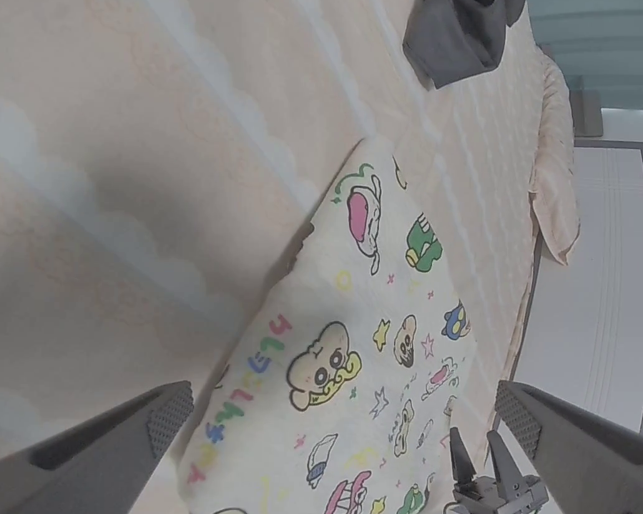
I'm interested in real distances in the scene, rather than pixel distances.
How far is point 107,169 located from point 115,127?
0.01 meters

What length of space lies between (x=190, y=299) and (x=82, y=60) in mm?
102

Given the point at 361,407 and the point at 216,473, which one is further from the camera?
the point at 361,407

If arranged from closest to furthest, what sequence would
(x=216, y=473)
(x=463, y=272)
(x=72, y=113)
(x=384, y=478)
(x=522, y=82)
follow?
(x=72, y=113), (x=216, y=473), (x=384, y=478), (x=463, y=272), (x=522, y=82)

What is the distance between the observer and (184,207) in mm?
127

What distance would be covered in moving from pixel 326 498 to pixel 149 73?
0.768 ft

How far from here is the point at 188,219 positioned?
12.9 centimetres

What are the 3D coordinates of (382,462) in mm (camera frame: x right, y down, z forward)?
(42, 151, 213)

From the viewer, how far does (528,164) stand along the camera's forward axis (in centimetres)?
69.3

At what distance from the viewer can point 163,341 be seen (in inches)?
5.02

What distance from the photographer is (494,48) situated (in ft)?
0.80

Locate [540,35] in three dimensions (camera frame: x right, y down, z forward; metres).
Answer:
(0.989, -1.002, 1.077)

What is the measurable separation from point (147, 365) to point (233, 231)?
69mm

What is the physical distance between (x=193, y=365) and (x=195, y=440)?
0.108ft

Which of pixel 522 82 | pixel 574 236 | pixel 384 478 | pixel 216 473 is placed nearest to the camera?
pixel 216 473

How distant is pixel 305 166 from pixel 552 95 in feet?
3.68

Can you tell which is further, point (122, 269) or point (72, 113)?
point (122, 269)

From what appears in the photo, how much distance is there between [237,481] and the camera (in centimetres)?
11.5

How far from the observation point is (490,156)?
0.44 meters

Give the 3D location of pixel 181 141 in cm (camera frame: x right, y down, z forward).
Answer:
(-5.7, -4.6, 12.1)

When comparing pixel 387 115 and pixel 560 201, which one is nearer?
pixel 387 115

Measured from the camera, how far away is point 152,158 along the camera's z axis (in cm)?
11.3

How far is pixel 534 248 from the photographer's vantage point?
95.6 centimetres
